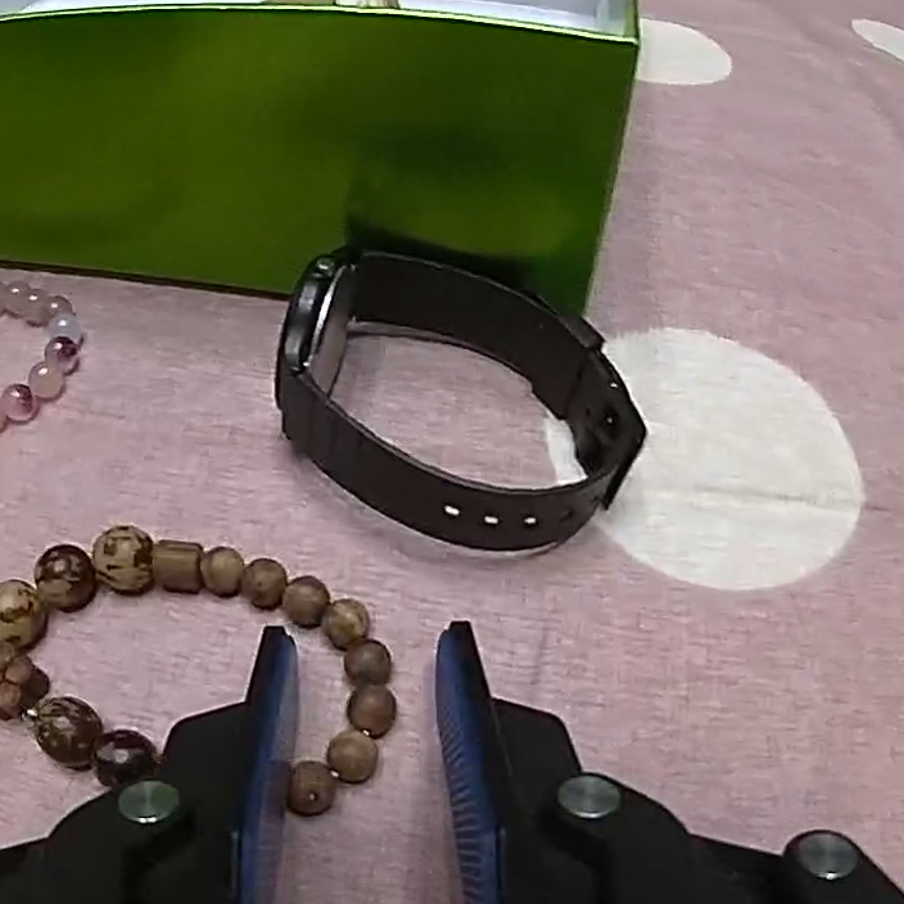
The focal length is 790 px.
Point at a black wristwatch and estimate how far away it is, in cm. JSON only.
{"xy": [376, 289], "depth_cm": 16.7}
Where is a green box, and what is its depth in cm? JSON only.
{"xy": [69, 75], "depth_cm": 14.3}
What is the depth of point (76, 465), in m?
0.157
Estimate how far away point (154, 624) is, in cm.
13.5
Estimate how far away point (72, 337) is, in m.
0.176
